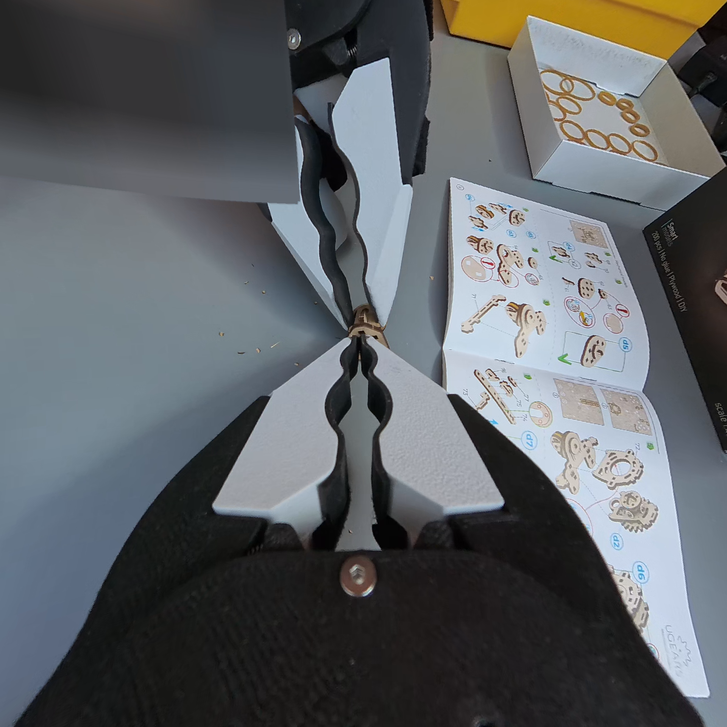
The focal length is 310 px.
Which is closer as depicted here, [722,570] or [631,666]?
[631,666]

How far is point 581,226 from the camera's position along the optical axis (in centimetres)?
25.0

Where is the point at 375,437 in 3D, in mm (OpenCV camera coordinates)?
(3, 20, 81)

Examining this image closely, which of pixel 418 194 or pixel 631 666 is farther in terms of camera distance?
pixel 418 194

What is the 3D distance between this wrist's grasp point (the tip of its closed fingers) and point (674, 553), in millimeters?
207

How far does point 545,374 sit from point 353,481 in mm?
137

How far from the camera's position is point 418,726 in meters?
0.037

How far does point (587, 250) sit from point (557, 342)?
0.098 meters

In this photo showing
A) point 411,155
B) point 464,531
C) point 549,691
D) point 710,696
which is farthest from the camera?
point 710,696

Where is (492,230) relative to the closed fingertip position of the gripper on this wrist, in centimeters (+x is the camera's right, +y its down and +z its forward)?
(9.6, -8.4, 7.0)

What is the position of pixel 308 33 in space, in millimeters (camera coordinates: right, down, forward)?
(-20, -119, 110)

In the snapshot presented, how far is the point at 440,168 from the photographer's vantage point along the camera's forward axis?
24.6 cm

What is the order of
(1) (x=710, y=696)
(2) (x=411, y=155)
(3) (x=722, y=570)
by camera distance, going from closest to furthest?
(2) (x=411, y=155), (1) (x=710, y=696), (3) (x=722, y=570)

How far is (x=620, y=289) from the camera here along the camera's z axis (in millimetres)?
221

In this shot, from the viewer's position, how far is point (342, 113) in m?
0.119

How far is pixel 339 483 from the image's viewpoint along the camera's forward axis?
7.4 centimetres

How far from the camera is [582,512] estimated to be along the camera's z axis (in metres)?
0.164

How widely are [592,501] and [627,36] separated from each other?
48.8cm

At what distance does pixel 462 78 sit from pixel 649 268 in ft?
0.814

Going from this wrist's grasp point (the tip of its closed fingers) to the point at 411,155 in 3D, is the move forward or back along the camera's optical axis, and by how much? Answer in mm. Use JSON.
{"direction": "back", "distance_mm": 35}

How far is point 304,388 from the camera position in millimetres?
99

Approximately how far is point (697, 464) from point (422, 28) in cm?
27.5

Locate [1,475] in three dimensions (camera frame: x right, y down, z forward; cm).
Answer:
(-14.8, 4.6, 12.5)

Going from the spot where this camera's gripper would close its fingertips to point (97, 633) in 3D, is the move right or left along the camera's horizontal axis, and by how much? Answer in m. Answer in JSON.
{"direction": "left", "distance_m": 0.039}

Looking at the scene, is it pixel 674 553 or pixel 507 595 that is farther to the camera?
pixel 674 553

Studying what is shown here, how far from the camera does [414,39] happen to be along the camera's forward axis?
105 millimetres
